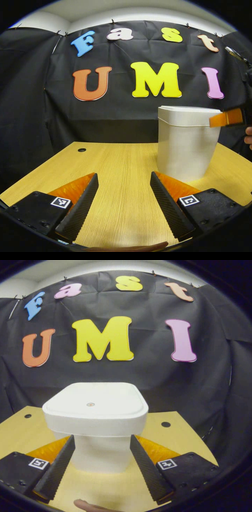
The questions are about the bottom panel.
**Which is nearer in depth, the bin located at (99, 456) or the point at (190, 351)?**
the bin located at (99, 456)

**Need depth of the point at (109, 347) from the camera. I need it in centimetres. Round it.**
approximately 57 cm

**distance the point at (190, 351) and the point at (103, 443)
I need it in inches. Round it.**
approximately 25 in

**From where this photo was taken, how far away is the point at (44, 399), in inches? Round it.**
approximately 24 in

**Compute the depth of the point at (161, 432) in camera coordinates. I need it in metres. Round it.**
approximately 0.49 m

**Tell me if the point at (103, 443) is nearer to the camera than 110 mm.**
no

